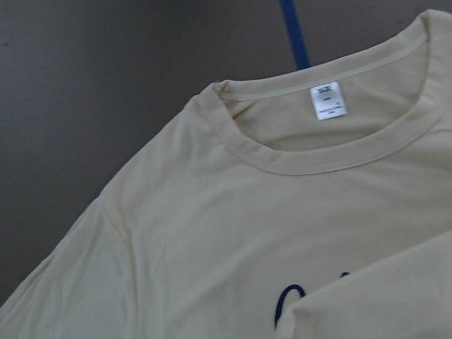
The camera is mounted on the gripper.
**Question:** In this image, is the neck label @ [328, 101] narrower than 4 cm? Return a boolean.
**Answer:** True

